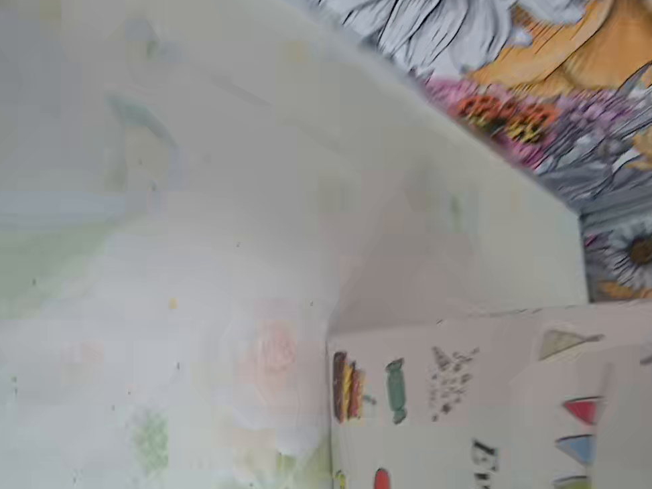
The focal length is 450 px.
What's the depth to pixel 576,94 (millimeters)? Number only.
612
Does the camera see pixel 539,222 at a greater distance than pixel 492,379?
Yep
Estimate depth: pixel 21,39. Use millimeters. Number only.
287
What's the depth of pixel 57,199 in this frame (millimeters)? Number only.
272
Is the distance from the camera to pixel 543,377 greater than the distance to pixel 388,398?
Nope
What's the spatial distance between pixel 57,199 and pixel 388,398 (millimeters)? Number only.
236
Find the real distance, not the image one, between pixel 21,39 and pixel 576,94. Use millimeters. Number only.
611
